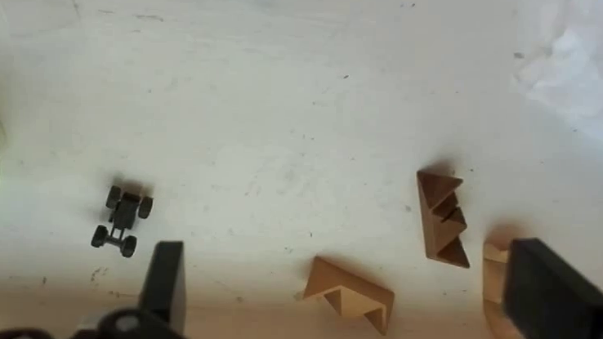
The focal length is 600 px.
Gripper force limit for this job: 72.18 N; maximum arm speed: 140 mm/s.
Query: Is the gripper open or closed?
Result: The gripper is open, with its jaws wide apart.
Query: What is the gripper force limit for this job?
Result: 72.18 N
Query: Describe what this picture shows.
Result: A view from above of a scuffed white surface with a small black wheeled toy on the left, angular brown pieces toward the lower right, and dark gripper parts along the bottom edge.
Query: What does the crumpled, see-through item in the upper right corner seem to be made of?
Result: Thin clear or whitish plastic
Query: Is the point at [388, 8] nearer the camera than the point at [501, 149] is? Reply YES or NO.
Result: YES
